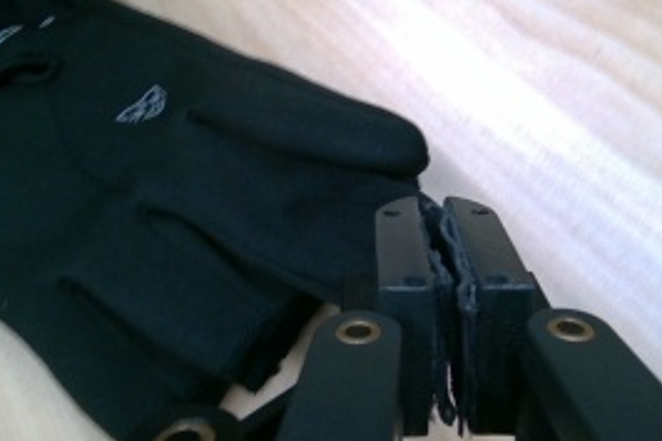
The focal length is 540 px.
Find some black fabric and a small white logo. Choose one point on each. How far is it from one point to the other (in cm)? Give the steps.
Black fabric: pixel (138, 185), depth ≈ 15.5 cm
Small white logo: pixel (145, 110), depth ≈ 17.0 cm
Offset across the image ≈ 2.5 cm
Depth offset = 17.0 - 15.5 = 1.5 cm
Distance = √(offset across the image² + depth offset²) = √(2.5² + 1.5²) = 2.9 cm
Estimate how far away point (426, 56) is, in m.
0.178
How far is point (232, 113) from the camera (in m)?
0.156
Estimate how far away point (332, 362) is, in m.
0.065
